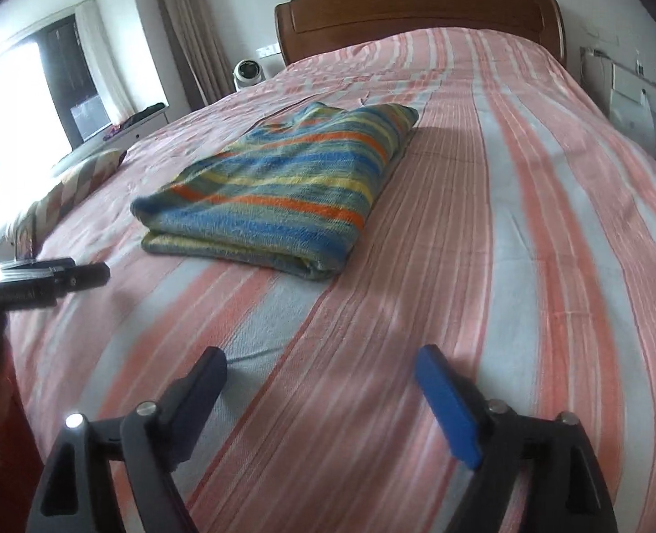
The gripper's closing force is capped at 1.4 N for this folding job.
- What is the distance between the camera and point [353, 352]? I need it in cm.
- Around 10.2 cm.
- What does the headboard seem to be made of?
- The headboard seems to be made of dark brown wood.
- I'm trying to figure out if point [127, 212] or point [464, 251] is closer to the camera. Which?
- Point [464, 251].
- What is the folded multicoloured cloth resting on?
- On top of the bed
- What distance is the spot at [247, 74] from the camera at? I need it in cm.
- Around 167.5 cm.
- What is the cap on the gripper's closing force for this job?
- The closing force is capped at 1.4 N.
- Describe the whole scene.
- A bedroom is seen from the foot of a bed with a striped cover, with dark gripper parts in the foreground. A folded striped cloth lies on the bed. A bright window with curtains is on the left, and a pale cabinet stands in the back right.
